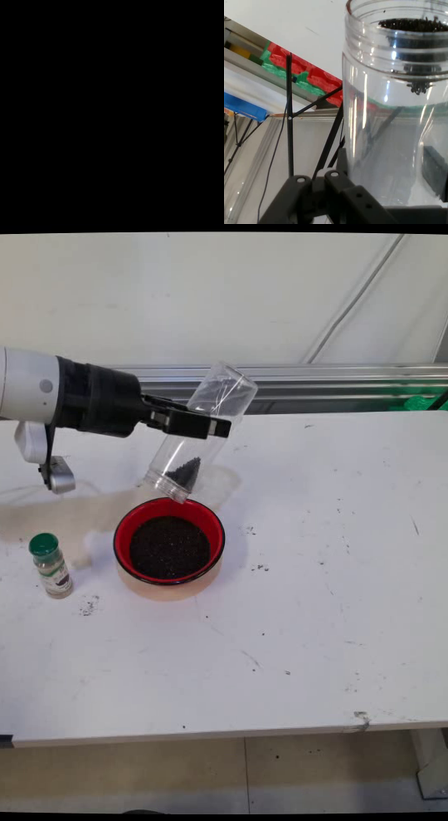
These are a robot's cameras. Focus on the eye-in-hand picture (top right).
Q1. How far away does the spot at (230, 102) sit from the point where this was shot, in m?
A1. Looks like 2.053 m.

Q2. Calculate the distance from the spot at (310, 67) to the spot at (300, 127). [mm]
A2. Looks like 1253 mm.

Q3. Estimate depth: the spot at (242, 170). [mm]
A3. I'd say 3531 mm.

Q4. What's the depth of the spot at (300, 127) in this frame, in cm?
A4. Looks like 217.7 cm.

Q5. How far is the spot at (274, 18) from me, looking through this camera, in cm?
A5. It's about 53.1 cm away.

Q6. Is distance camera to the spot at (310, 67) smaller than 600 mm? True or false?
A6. False.

